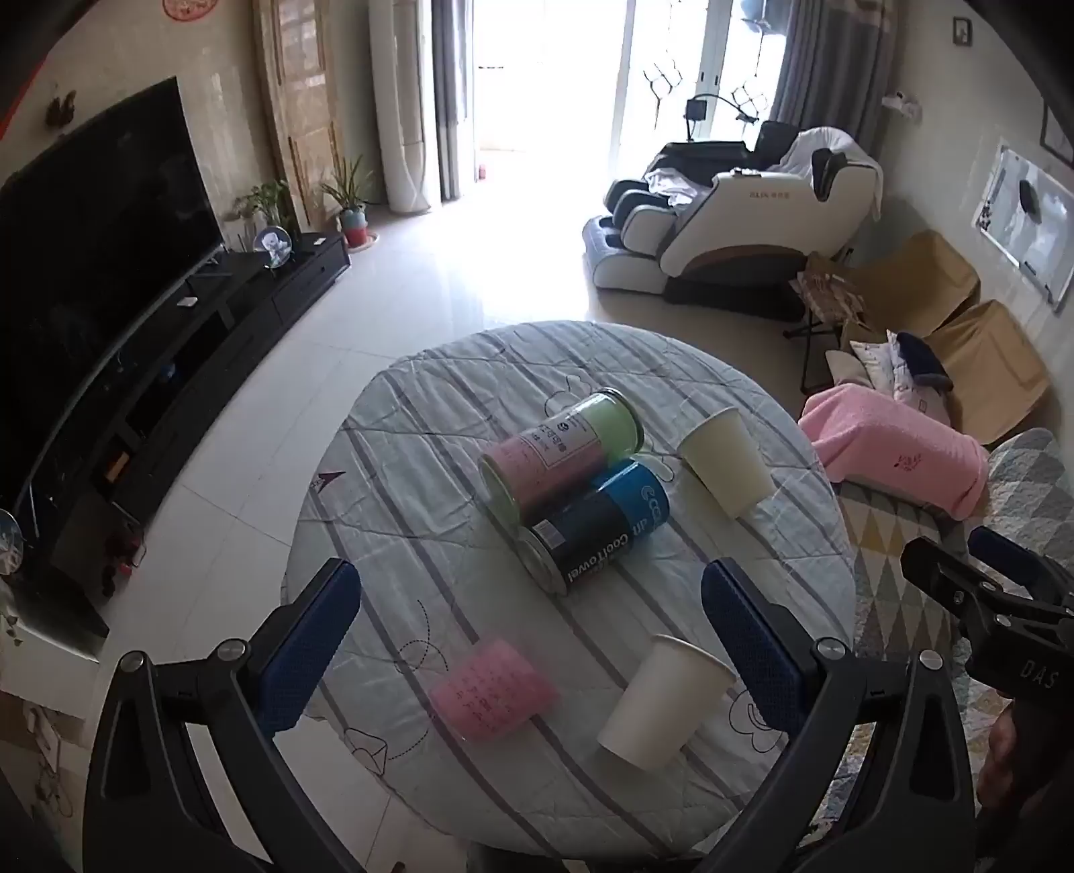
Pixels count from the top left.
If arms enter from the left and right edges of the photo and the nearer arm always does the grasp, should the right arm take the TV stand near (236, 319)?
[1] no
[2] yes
1
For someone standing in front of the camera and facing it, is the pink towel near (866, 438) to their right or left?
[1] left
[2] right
1
